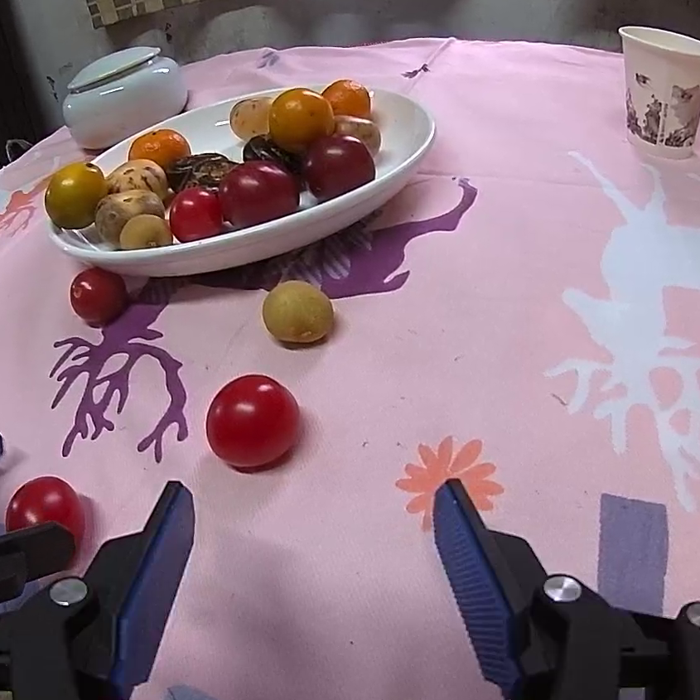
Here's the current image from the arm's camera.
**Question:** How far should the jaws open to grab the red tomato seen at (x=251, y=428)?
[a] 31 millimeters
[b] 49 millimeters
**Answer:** a

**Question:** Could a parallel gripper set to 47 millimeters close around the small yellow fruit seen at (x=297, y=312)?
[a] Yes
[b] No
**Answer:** a

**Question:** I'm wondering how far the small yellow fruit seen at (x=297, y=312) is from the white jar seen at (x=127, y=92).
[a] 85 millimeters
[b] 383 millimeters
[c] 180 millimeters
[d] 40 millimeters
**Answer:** b

